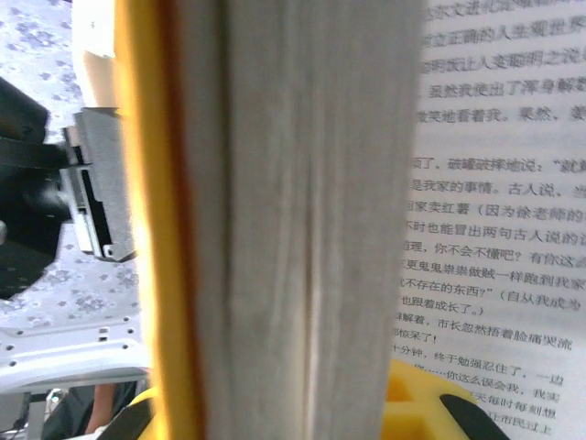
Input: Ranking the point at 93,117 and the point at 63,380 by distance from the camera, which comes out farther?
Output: The point at 63,380 is further away.
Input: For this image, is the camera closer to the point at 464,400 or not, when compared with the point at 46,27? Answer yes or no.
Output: Yes
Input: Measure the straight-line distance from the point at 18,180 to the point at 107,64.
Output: approx 7.4 centimetres
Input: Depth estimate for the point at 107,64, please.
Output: About 14.7 centimetres.
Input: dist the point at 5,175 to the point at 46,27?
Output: I'd say 56.4 centimetres.
